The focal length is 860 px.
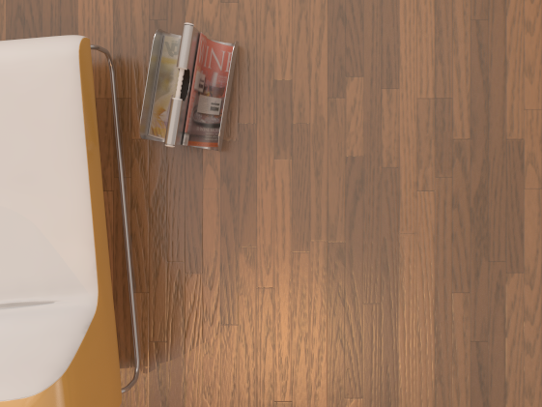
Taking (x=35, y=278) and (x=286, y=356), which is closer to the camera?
(x=35, y=278)

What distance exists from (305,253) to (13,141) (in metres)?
0.74

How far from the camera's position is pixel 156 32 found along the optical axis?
203 cm

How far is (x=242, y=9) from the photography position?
212 centimetres

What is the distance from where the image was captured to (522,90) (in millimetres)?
2076

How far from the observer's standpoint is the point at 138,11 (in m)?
2.15

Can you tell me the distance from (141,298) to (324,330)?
0.46 meters

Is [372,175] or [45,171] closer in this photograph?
[45,171]

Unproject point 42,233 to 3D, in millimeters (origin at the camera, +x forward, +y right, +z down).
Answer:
(1826, -472, 61)

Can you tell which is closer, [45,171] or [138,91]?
[45,171]

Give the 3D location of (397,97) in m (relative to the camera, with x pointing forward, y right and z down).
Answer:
(2.10, 0.31, -0.26)

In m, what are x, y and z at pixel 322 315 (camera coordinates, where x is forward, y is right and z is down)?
(2.14, 0.13, 0.28)

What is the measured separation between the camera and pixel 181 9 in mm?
2136

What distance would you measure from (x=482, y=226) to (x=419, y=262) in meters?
0.18

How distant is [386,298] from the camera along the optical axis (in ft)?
6.99

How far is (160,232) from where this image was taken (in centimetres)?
217

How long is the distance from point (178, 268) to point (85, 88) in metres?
0.54

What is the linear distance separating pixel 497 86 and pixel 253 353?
899 mm

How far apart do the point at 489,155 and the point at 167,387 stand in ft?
3.24

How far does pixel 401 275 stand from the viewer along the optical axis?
212cm

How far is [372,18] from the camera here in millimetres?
2098
